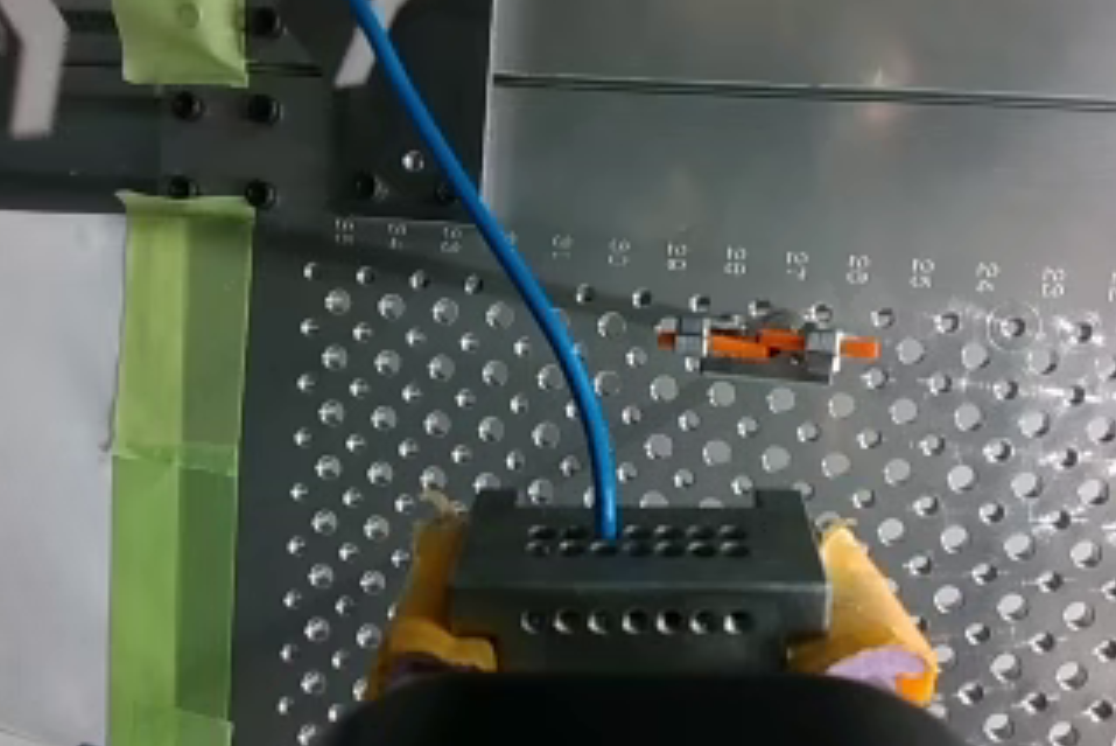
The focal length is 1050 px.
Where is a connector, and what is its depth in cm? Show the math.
Pixel: (638, 579)
Endpoints: (449, 581), (823, 581)
Size in pixels = 823 - 449 = 374 px
True size ≈ 4.0 cm
Distance = focal length × true size / size in pixels = 1050 × 4.0 / 374 = 11.2 cm
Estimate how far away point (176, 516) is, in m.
0.394
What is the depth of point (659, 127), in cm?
35.2
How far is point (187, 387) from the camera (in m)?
0.390
